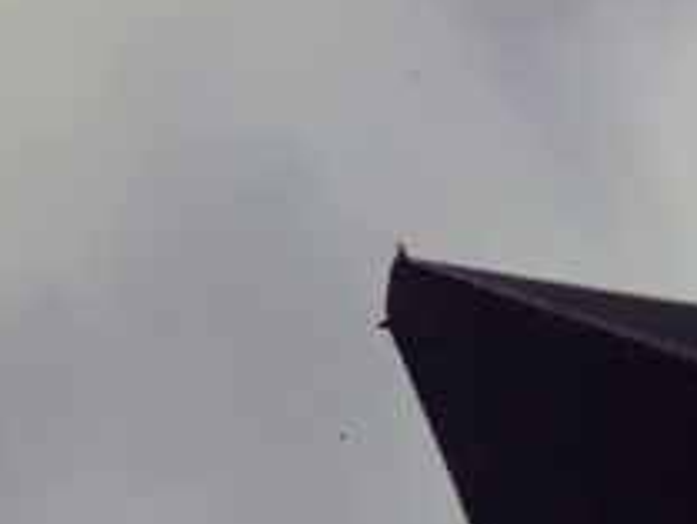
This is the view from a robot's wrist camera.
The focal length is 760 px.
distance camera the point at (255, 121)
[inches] 7.6 in
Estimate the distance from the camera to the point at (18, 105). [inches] 7.0 in
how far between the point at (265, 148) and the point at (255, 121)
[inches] 0.3 in
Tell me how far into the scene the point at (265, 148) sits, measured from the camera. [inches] 7.7 in
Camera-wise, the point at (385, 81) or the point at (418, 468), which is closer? The point at (385, 81)
